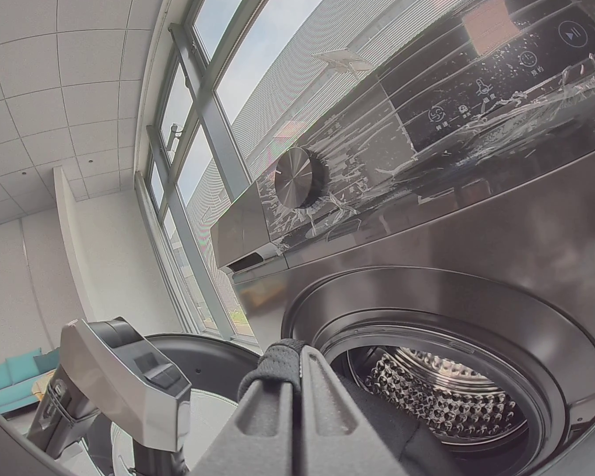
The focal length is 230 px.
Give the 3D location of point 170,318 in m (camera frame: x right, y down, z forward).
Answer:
(-2.043, 1.326, 3.320)

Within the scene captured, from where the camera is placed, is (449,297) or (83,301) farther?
(83,301)

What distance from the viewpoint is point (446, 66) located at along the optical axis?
11.0 cm

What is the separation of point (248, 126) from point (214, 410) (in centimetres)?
141.5

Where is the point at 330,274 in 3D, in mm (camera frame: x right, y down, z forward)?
(36, 39, 245)

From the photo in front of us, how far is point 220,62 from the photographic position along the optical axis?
1262mm

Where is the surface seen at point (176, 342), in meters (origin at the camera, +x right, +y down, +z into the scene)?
(-0.190, 0.168, 0.320)

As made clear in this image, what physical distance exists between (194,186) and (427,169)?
2379mm

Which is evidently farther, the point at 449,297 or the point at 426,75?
the point at 449,297

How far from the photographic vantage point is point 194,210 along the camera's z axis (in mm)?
2356

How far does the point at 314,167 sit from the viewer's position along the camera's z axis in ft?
0.675

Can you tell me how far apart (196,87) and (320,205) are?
5.929 feet

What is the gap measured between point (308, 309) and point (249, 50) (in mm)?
1508

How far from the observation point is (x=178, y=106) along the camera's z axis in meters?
1.941

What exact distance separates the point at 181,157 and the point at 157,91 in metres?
0.910

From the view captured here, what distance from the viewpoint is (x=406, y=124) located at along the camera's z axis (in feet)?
0.460

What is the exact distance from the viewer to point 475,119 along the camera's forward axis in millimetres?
106

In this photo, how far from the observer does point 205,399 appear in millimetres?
305

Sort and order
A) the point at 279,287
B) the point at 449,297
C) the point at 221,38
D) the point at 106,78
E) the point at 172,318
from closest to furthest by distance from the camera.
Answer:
1. the point at 449,297
2. the point at 279,287
3. the point at 221,38
4. the point at 106,78
5. the point at 172,318

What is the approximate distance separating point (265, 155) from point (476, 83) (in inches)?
49.94

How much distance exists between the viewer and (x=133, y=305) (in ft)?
10.023

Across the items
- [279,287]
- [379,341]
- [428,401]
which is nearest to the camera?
[379,341]
